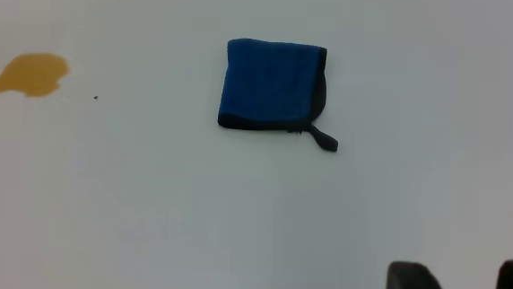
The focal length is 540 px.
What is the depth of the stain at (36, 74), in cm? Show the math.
Physical size ≈ 7.1 cm
Opposite edges: (0, 74), (65, 74)
Size in the image = 65 − 0 = 65 px
Distance from the camera = focal length × physical size ÷ size in the image = 540 × 7.1 ÷ 65 = 59.0 cm
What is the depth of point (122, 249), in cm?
49.6
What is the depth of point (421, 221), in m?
0.509
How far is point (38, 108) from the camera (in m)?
0.578
